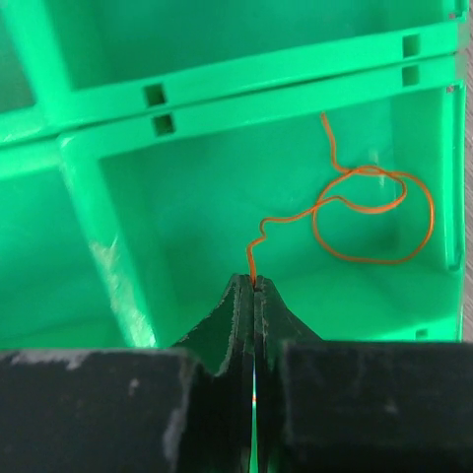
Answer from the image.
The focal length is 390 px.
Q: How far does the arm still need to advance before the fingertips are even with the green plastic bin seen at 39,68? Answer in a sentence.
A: In the pointing direction, the distance still to close between the jaws and the green plastic bin seen at 39,68 is 0.033 meters.
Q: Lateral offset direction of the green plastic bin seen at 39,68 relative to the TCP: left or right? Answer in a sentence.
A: Compared with the jaws, the green plastic bin seen at 39,68 is off to the left.
